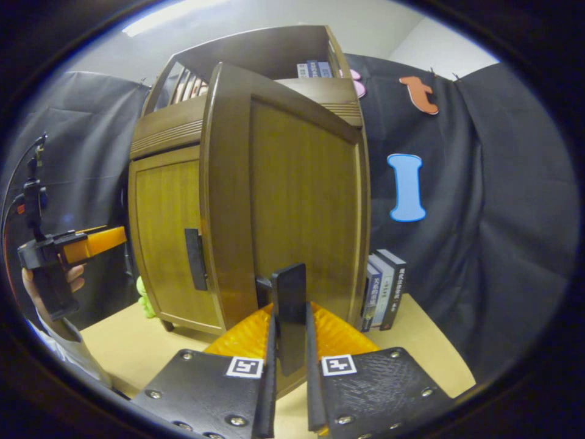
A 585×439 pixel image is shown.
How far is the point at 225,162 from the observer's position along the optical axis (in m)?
0.137

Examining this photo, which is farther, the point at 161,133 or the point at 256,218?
the point at 161,133

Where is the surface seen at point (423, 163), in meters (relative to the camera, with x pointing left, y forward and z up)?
(-0.506, 0.600, 0.247)

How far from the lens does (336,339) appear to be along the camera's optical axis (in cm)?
8.8

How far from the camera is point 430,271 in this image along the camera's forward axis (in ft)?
2.052

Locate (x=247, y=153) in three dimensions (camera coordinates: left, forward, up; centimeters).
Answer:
(3.7, 15.3, 6.3)

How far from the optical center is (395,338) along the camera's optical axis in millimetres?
423

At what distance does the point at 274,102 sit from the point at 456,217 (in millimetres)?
797

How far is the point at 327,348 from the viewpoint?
0.080 metres

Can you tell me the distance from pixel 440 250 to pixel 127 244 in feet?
4.538

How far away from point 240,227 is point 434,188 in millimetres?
755

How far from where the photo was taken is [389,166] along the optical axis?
62.9 centimetres

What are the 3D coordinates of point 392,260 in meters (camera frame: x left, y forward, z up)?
(-0.278, 0.483, -0.126)

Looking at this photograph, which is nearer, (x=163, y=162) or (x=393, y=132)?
(x=163, y=162)

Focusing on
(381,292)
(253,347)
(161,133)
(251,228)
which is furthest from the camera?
(381,292)

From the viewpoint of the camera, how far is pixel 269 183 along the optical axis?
17.6 centimetres

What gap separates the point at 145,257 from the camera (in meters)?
0.368

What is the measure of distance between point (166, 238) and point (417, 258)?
820 mm

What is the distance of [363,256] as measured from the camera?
332 mm

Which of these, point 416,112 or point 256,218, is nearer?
point 256,218

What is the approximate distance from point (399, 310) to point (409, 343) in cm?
20.2

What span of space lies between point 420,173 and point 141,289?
3.701 ft

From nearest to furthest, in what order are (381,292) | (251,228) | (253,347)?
1. (253,347)
2. (251,228)
3. (381,292)
